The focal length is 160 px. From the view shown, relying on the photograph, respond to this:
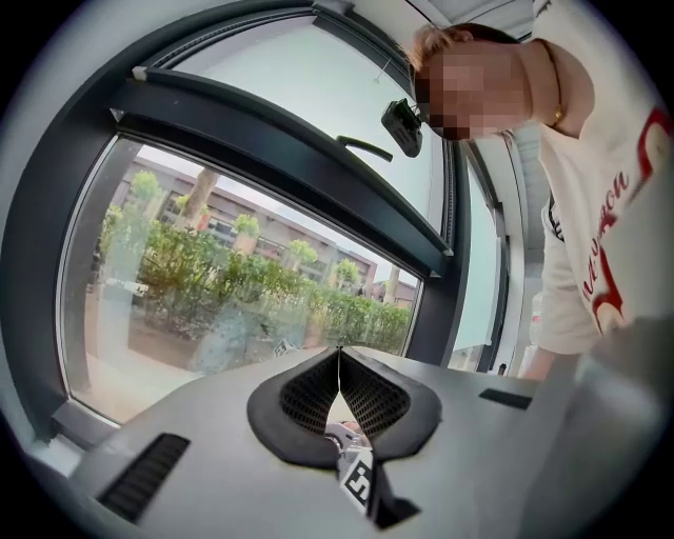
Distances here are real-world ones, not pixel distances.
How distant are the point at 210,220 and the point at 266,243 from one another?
11.4cm

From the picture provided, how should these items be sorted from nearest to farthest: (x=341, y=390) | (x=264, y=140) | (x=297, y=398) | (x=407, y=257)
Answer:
(x=297, y=398) → (x=341, y=390) → (x=264, y=140) → (x=407, y=257)

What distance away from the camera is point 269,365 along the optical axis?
7.5cm

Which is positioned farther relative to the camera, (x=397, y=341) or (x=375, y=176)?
(x=397, y=341)

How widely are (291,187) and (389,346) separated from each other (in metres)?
0.49

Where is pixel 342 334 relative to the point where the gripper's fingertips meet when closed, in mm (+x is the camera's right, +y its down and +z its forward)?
(4, 113, 257)

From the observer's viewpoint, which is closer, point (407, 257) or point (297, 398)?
point (297, 398)

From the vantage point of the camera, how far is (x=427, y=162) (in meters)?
0.52

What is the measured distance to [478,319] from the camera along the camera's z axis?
0.95 m

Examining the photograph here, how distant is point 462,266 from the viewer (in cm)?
39.4

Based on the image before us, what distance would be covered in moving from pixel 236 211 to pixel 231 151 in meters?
0.11

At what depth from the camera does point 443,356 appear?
0.35 metres

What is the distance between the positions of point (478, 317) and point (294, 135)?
148.8 centimetres

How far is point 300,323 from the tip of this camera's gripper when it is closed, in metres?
0.24

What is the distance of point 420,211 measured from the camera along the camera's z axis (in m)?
0.47

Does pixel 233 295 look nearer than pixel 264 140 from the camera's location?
No

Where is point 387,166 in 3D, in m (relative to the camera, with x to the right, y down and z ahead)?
(0.136, -0.275, 0.388)

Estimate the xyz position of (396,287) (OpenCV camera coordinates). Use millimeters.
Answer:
(172, 65, 447)

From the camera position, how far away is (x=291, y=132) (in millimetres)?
193

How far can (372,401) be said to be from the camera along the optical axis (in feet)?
0.23

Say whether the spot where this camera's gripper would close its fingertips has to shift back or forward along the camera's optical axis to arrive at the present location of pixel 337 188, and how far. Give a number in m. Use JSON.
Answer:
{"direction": "forward", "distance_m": 0.130}

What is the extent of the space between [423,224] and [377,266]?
15.5 cm

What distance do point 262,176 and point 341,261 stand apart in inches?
9.08

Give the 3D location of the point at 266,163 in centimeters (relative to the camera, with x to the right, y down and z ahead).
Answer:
(-9.7, -14.1, 18.6)

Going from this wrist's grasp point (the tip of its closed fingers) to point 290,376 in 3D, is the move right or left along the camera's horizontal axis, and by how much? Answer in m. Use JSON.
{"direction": "left", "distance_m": 0.031}

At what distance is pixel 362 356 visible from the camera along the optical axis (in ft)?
0.29

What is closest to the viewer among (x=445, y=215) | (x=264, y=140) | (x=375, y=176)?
(x=264, y=140)
